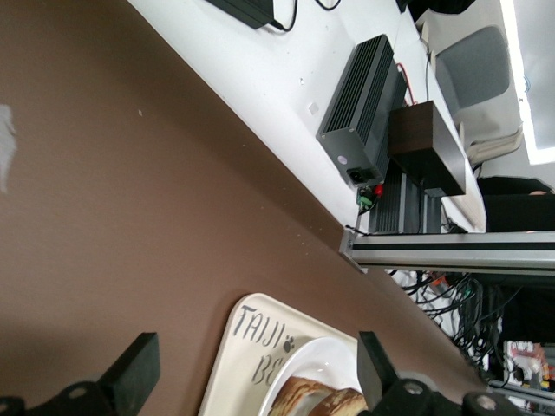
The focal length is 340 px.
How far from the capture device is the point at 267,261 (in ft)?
1.251

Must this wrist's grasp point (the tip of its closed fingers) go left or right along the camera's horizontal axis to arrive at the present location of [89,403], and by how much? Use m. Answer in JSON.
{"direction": "left", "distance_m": 0.046}

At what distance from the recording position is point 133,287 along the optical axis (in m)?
0.261

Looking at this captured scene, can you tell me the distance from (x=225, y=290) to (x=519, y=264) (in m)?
0.332

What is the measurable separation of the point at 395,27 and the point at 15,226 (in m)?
0.847

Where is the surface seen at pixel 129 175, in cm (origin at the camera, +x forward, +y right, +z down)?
(26.5, -11.9, -2.9)

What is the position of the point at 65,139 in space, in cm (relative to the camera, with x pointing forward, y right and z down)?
(23.1, -14.9, -5.1)

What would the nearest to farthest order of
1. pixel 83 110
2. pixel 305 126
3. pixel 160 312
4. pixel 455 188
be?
pixel 83 110 → pixel 160 312 → pixel 305 126 → pixel 455 188

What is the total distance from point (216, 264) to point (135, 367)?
7.83 inches

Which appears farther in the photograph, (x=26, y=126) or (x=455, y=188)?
(x=455, y=188)

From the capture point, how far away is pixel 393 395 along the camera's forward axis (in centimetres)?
10.0

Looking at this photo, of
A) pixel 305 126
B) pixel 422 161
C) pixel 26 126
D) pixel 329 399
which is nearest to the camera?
pixel 26 126

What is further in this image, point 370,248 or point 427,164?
point 427,164

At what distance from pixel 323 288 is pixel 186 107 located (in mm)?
295

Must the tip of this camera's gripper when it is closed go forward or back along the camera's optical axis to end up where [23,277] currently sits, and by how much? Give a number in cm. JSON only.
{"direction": "forward", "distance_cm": 4.3}

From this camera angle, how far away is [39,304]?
213mm

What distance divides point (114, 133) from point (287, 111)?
0.239 metres

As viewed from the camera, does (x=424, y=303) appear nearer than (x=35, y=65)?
No

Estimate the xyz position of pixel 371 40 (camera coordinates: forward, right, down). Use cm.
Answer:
(57.7, 15.8, -29.7)

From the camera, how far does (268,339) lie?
370 millimetres

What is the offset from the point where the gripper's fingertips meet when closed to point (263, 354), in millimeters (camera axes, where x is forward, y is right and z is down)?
(197, -8, 91)

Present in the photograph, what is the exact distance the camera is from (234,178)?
352mm

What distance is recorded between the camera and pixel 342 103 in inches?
19.53

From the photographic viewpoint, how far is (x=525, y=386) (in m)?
1.220

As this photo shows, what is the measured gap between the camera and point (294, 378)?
1.221ft

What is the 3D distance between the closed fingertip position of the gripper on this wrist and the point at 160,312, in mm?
144

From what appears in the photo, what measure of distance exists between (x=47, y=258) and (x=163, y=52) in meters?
0.197
